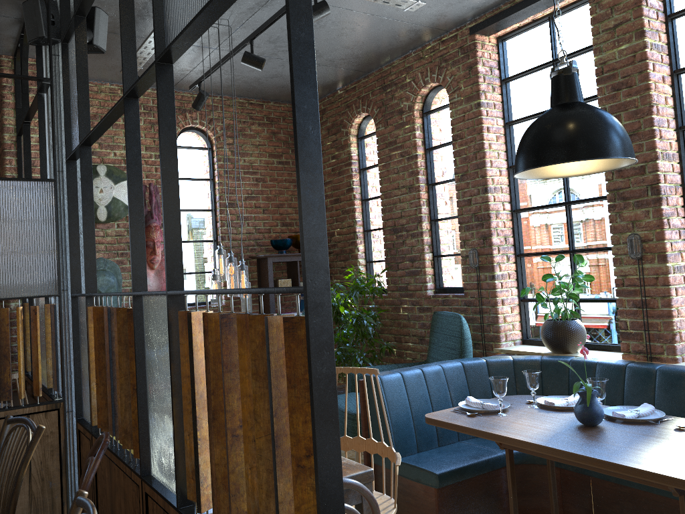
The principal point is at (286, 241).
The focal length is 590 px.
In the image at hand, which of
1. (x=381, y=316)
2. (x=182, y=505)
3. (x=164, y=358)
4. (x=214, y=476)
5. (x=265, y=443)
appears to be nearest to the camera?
(x=265, y=443)

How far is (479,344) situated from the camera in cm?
453

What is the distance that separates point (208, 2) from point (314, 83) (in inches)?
18.0

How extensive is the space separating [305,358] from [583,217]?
3.64m

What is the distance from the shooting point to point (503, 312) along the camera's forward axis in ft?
14.4

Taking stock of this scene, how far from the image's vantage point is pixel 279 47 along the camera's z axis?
484 cm

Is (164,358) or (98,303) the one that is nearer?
(164,358)

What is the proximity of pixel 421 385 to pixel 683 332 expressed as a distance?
151 cm

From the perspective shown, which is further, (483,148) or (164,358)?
(483,148)

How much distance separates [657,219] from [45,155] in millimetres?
3648

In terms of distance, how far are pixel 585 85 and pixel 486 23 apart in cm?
86

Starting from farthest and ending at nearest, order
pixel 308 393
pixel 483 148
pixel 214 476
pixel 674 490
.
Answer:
pixel 483 148, pixel 674 490, pixel 214 476, pixel 308 393

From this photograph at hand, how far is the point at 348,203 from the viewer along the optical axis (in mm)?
5928

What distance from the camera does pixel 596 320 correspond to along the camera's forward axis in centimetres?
402

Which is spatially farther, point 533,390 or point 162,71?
point 533,390

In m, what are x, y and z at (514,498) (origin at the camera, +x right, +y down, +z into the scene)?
(1.15, 1.29, 2.96)

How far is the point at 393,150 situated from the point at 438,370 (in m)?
2.29

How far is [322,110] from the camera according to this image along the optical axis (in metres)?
6.29

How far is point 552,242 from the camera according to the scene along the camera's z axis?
4289mm

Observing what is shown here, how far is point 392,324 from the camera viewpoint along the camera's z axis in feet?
17.7

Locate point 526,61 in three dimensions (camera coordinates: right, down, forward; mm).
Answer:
(1807, -1355, 4443)

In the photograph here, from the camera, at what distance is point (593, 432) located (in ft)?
8.70

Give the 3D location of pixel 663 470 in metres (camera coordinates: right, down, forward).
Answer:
(1.37, 0.83, 2.14)
